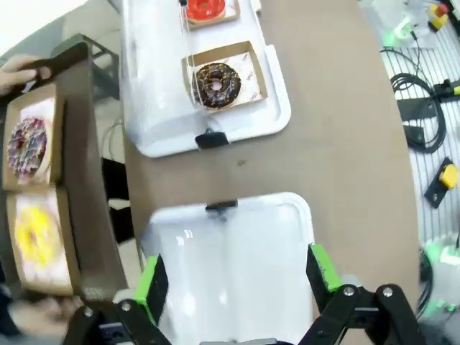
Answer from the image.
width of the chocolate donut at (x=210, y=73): 9.0 centimeters.
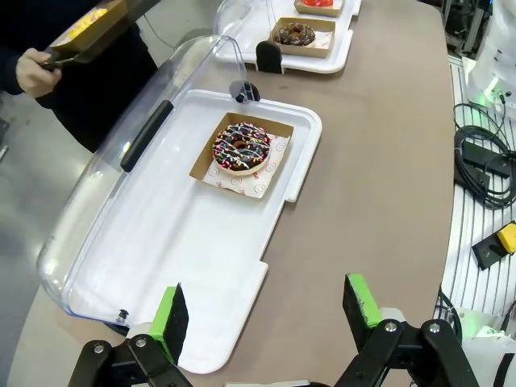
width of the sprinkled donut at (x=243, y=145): 9.3 centimeters.
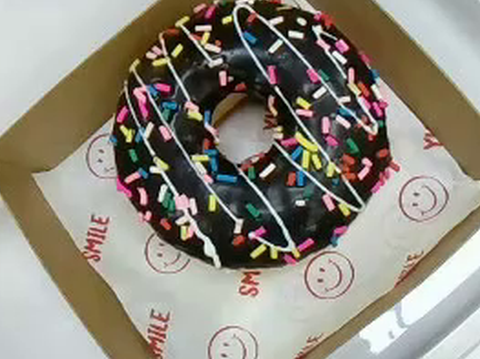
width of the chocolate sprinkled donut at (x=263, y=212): 8.9 centimeters.
